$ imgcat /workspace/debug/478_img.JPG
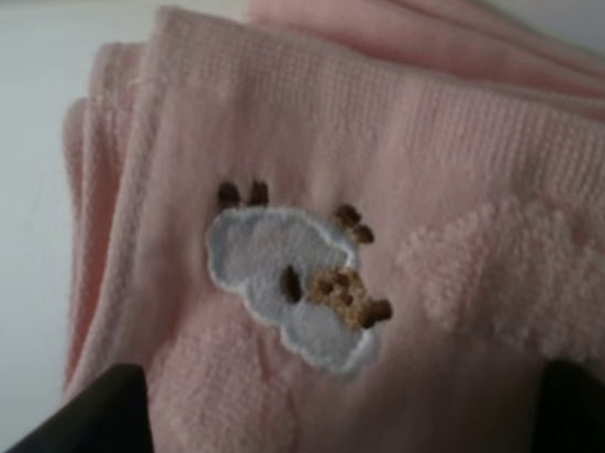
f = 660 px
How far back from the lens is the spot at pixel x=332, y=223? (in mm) 131 millimeters
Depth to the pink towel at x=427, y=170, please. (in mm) 122 millimeters
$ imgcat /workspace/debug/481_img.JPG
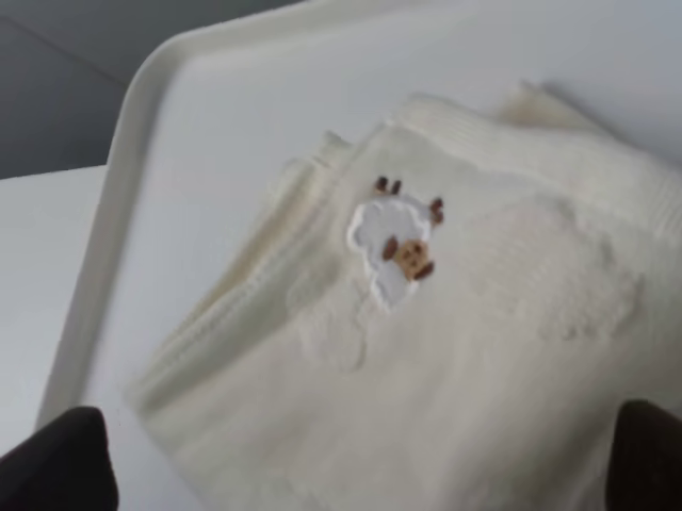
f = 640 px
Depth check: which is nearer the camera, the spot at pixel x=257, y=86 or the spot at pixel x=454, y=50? The spot at pixel x=454, y=50
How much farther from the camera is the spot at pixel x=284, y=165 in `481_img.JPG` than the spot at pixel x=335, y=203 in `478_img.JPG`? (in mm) 134 millimeters
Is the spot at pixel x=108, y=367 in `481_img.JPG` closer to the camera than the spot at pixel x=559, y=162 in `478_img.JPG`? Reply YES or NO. NO
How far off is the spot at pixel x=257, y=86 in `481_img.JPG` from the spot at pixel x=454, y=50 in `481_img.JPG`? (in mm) 99 millimeters
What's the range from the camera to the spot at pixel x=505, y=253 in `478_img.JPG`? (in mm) 115 millimeters
